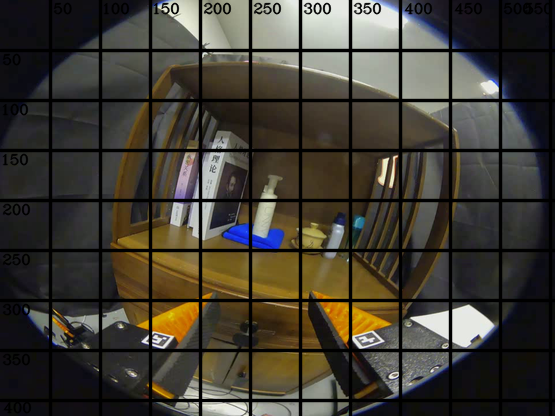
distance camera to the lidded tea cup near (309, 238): 44.9 centimetres.
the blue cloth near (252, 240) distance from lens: 42.7 centimetres.
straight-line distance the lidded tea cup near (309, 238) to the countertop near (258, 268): 17.8 centimetres.
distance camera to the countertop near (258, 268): 31.5 centimetres.
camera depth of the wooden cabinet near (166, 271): 22.6 centimetres.
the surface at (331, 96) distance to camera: 26.9 centimetres.
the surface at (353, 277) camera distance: 35.5 centimetres.
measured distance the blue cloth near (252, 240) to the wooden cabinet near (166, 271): 22.8 centimetres.
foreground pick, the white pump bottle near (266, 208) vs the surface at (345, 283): The surface at (345, 283).
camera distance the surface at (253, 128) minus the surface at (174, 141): 20.2 centimetres.
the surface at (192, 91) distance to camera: 31.1 centimetres.
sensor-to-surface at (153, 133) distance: 74.4 centimetres.
